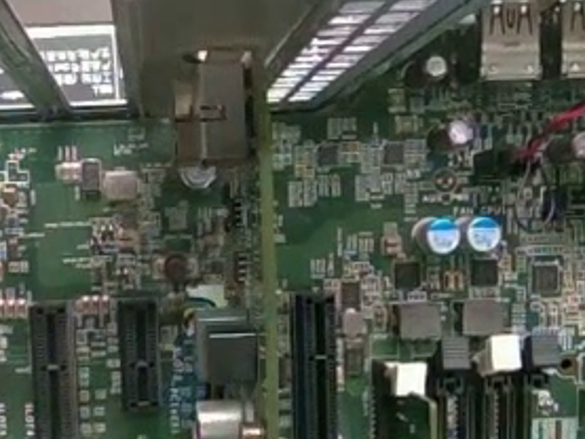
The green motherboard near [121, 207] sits 195mm from the camera.
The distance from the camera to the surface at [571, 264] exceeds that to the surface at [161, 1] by 109mm.
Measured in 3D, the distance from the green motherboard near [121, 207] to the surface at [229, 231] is 26mm.
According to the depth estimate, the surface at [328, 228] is 203mm from the camera.
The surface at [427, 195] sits 207mm from the camera.
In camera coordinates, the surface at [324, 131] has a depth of 203mm.
